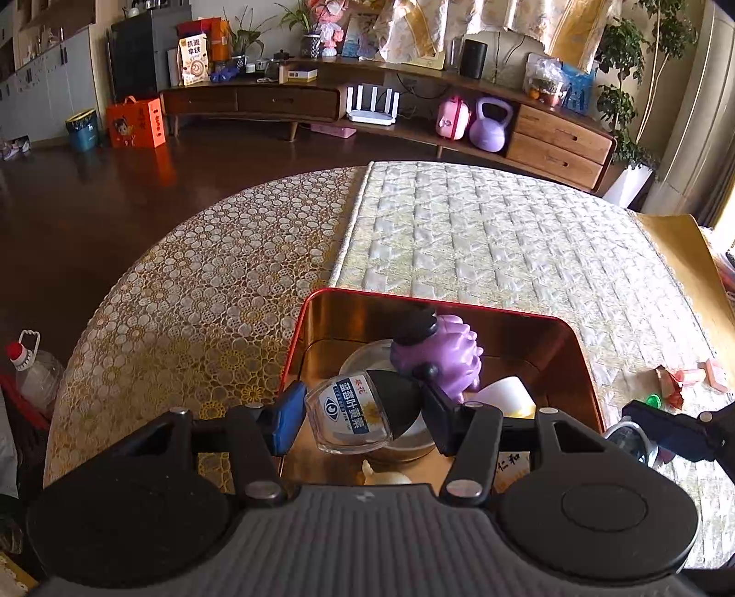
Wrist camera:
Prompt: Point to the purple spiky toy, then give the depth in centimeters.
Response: (452,355), 16.7 centimeters

